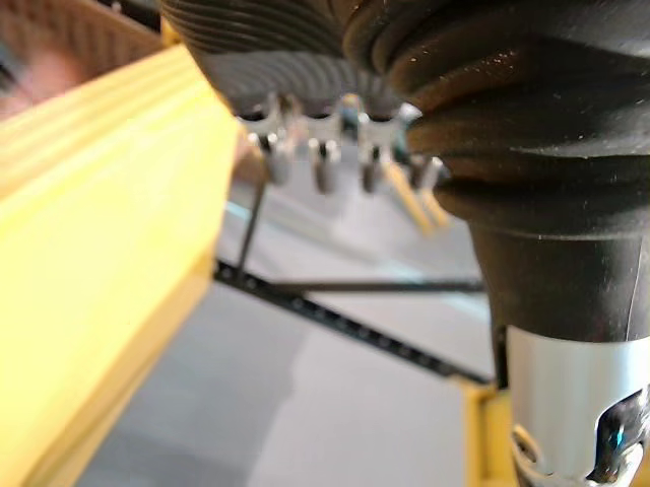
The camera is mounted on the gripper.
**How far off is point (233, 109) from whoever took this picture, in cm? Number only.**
10.3

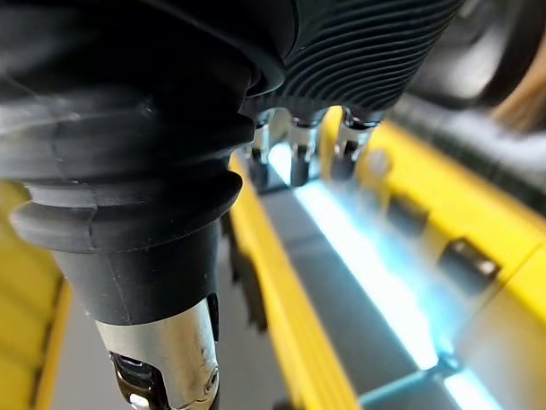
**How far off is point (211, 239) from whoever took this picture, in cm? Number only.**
7.8

